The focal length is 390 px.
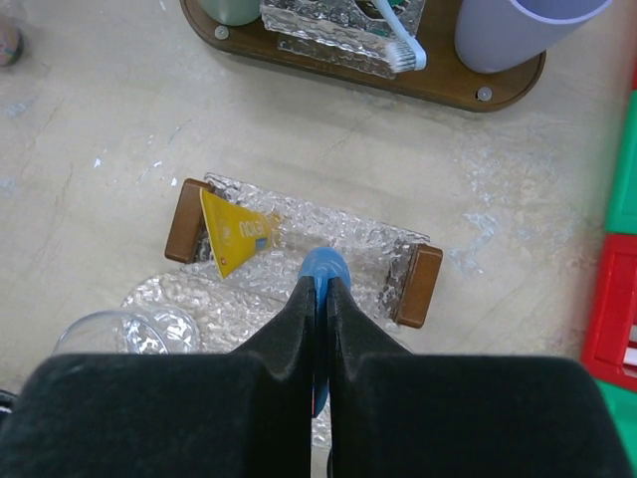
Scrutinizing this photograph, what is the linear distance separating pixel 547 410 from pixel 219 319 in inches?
13.57

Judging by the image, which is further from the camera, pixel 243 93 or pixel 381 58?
pixel 243 93

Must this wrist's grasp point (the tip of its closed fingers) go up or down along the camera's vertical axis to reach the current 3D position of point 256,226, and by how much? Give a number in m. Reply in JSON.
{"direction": "up", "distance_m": 0.027}

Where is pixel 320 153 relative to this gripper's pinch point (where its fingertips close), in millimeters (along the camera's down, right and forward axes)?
(-96, -3, 199)

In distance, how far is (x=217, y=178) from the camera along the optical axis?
0.289 metres

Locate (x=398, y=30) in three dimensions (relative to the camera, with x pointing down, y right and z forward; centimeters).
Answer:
(-11.9, 4.1, 21.5)

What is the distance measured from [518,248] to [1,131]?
0.478 metres

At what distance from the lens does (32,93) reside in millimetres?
346

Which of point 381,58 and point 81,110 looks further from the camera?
point 81,110

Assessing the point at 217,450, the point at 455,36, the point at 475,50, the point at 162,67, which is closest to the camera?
the point at 217,450

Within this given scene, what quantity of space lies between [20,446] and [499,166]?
37.7cm

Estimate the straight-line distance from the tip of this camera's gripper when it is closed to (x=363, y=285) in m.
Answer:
0.200

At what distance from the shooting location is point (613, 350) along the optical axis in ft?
1.022

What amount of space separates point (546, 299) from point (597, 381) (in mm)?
76

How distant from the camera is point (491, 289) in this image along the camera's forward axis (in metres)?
0.354

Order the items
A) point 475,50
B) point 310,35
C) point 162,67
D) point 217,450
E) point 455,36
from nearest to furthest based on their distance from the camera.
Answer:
1. point 217,450
2. point 310,35
3. point 475,50
4. point 455,36
5. point 162,67

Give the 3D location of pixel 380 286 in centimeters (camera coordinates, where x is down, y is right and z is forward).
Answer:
(3.7, 4.9, 34.3)

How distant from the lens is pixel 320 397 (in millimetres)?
115

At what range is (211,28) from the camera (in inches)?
12.56

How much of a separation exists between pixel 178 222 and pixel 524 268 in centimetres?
29.7

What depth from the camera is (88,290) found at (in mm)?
352

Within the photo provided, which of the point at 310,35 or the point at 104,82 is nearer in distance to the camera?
the point at 310,35

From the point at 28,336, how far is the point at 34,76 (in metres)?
0.235

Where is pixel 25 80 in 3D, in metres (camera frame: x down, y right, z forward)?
(-0.147, -0.268, 0.346)

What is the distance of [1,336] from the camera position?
353mm

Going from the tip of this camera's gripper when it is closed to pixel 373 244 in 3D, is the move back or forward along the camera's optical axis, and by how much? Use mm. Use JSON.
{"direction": "forward", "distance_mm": 144}

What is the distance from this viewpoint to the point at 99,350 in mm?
354
